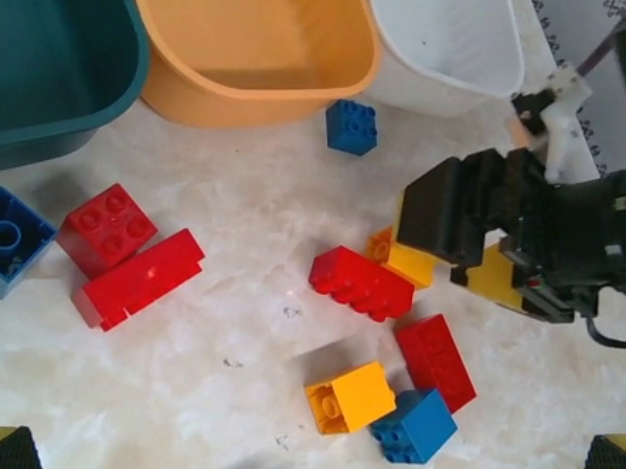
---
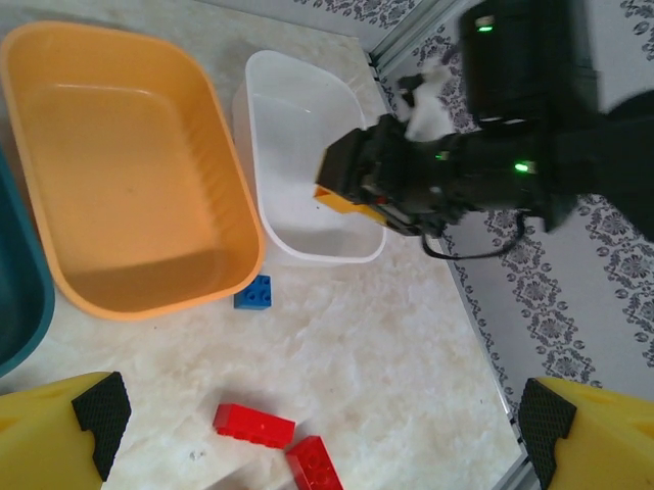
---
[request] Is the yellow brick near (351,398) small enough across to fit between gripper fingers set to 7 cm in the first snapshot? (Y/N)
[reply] Y
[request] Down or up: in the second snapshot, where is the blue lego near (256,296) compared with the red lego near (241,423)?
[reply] up
